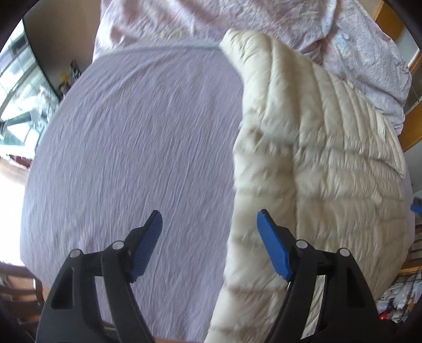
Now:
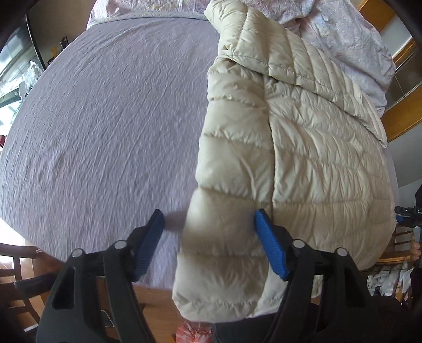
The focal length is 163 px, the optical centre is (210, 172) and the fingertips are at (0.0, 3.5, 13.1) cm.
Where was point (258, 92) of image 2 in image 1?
[287, 169]
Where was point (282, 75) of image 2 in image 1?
[312, 142]
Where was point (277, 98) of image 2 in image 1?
[305, 172]
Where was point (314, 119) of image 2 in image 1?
[339, 190]
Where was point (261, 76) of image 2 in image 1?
[290, 146]
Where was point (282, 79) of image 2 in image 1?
[313, 145]
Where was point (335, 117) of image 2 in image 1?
[359, 175]
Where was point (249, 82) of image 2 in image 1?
[279, 161]
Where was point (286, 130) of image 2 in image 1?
[310, 218]
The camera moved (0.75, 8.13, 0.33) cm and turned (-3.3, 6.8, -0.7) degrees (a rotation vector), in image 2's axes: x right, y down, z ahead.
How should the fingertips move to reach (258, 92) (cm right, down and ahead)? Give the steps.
In image 1: (287, 169)
Lens distortion: too large to triangulate
Depth by eye ≈ 16.4 cm
Right of the camera ≈ 5.5 cm
Down from the camera ≈ -9.2 cm
From the fingertips = (right, down, depth) - fingertips = (5.5, -9.2, 16.4) - (0.0, 3.5, 13.1) = (5.5, -12.7, 3.3) cm
If I closed now, would that point be between the fingertips? no
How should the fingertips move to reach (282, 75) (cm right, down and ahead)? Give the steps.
In image 1: (312, 142)
Lens distortion: too large to triangulate
Depth by eye ≈ 16.8 cm
Right of the camera ≈ 9.3 cm
Down from the camera ≈ -12.6 cm
From the fingertips = (right, down, depth) - fingertips = (9.3, -12.6, 16.8) - (0.0, 3.5, 13.1) = (9.3, -16.1, 3.7) cm
If I closed now, would that point be between the fingertips? no
